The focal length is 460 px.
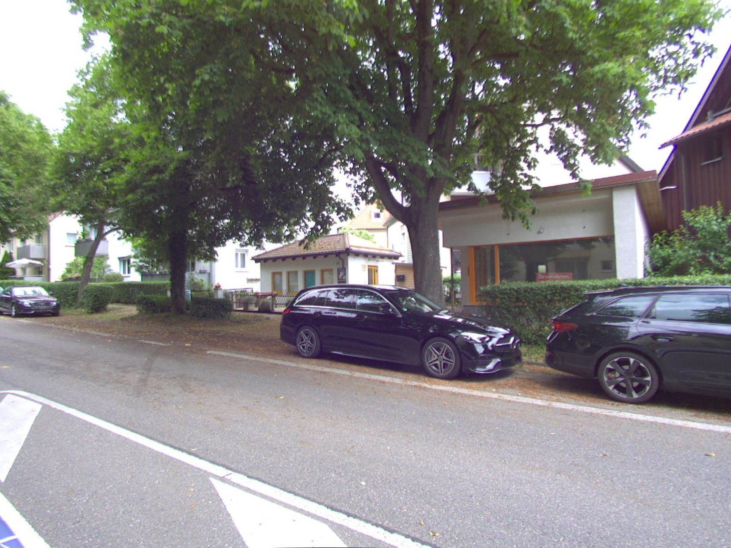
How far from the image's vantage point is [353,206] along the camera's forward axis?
16.4 metres

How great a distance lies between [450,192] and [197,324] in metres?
9.25

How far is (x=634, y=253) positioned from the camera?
498 inches

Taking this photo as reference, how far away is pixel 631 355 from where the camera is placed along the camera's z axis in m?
5.92

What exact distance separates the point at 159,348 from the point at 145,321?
301 inches

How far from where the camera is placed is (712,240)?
42.0ft

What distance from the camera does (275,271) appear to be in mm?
24231

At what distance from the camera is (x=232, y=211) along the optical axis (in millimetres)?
19191

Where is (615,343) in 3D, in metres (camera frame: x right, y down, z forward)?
(3.12, 0.85, 5.98)

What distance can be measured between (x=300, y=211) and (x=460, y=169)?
17.8 ft

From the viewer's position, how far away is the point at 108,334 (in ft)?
41.6

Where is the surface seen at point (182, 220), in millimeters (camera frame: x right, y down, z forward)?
(-6193, -1769, 14959)

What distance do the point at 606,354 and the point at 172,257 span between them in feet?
48.9

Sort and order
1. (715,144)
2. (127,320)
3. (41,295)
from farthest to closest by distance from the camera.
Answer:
1. (41,295)
2. (127,320)
3. (715,144)

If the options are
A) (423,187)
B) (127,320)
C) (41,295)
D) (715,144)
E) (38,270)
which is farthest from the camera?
(38,270)

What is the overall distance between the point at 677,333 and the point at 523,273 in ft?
46.3

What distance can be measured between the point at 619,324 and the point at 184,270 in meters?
15.0

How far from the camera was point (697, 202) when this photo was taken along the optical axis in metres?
14.6

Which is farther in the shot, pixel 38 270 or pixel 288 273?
pixel 38 270

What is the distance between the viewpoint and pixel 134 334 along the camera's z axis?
12615mm

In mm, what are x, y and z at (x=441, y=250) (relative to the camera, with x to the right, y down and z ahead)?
(1765, -536, 10848)

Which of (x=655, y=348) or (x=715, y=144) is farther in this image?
(x=715, y=144)

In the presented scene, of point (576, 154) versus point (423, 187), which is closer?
point (576, 154)
